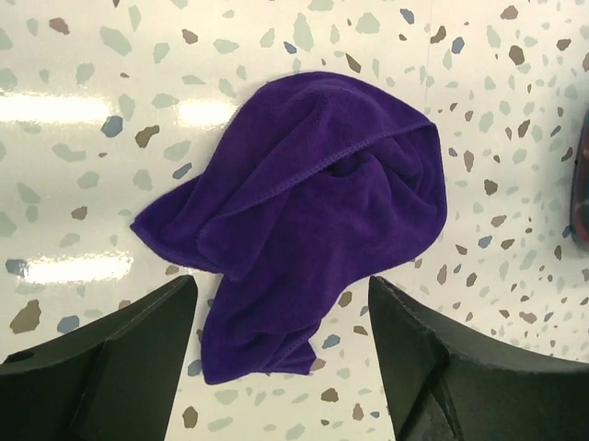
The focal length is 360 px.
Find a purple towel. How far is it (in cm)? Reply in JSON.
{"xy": [317, 195], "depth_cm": 25.4}
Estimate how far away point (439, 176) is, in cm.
32.3
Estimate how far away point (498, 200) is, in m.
0.37
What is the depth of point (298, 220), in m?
0.25
